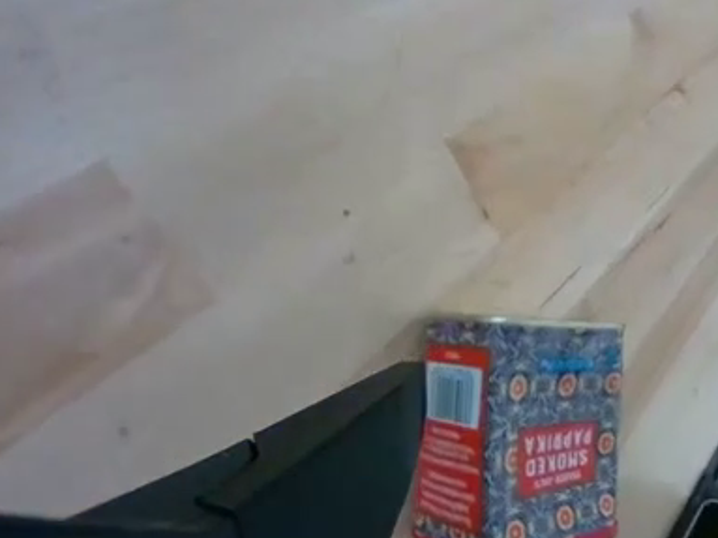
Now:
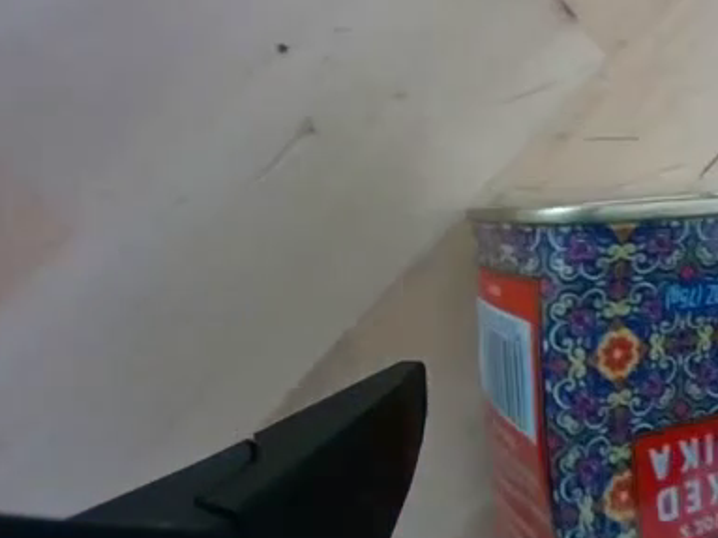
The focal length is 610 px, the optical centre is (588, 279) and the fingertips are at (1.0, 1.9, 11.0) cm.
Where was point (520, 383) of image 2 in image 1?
[468, 400]
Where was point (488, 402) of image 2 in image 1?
[428, 417]
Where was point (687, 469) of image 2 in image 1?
[539, 451]
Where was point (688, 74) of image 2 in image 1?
[537, 254]
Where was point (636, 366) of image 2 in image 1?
[524, 395]
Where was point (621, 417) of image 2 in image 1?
[516, 418]
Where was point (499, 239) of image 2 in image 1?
[460, 329]
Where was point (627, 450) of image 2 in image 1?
[516, 436]
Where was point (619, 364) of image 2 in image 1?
[518, 393]
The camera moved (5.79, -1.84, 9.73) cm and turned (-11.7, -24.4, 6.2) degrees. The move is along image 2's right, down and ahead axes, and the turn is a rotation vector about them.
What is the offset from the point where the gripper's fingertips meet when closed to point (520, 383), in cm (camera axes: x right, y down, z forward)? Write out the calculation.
Same point in image 1: (468, 400)
Lens distortion: small
Corrected for the turn = (468, 400) rotated by (11.7, 24.4, -6.2) degrees = (739, 271)
Disparity in x = 739 - 520 = 219 px
Pixels from centre = 739 - 588 = 151 px
Depth = (focal length * move right - pixels from centre * move ahead) / disparity = (610 * 5.79 - 151 * 9.73) / 219 = (3531.9 - 1469.23) / 219 = 2062.67 / 219 = 9.4 cm
Right of the camera = (x - centre x) * depth / focal length = (520 - 588) * 9.4 / 610 = -1.0 cm
Down from the camera = (y - centre y) * depth / focal length = (383 - 279) * 9.4 / 610 = 1.6 cm
Offset = (right, down, depth) - fingertips = (-1.0, 1.6, 9.4) - (1.0, 1.9, 11.0) = (-2.0, -0.3, -1.6) cm
Is that point where the fingertips would close? maybe
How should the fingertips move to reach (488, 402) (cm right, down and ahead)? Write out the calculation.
Same point in image 1: (428, 417)
Lens distortion: small
Corrected for the turn = (428, 417) rotated by (11.7, 24.4, -6.2) degrees = (702, 289)
Disparity in x = 702 - 488 = 214 px
Pixels from centre = 702 - 588 = 114 px
Depth = (focal length * move right - pixels from centre * move ahead) / disparity = (610 * 5.79 - 114 * 9.73) / 214 = (3531.9 - 1109.22) / 214 = 2422.68 / 214 = 11.3 cm
Right of the camera = (x - centre x) * depth / focal length = (488 - 588) * 11.3 / 610 = -1.9 cm
Down from the camera = (y - centre y) * depth / focal length = (402 - 279) * 11.3 / 610 = 2.3 cm
Offset = (right, down, depth) - fingertips = (-1.9, 2.3, 11.3) - (1.0, 1.9, 11.0) = (-2.9, 0.4, 0.3) cm
Is that point where the fingertips would close? maybe
